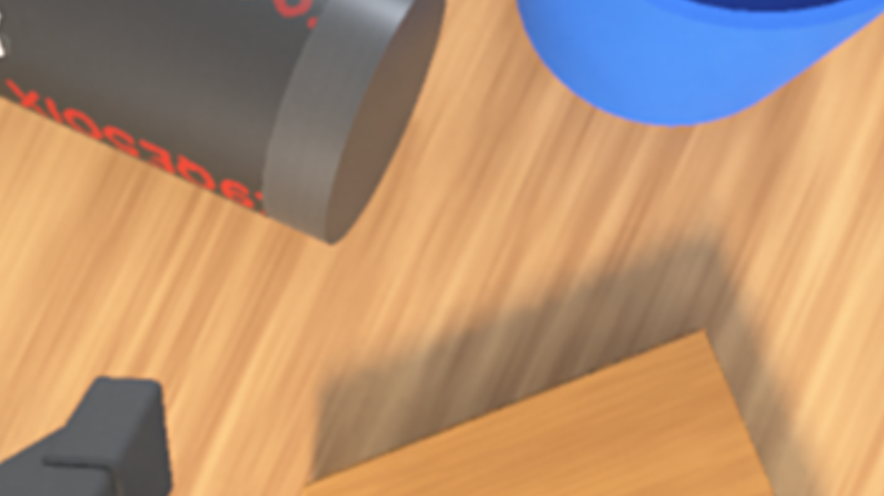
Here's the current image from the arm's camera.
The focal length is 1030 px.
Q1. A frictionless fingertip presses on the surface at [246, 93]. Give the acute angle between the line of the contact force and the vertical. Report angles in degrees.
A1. 25 degrees

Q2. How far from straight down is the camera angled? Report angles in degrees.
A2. 7 degrees

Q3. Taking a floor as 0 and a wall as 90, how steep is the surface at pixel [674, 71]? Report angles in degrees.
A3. 87 degrees

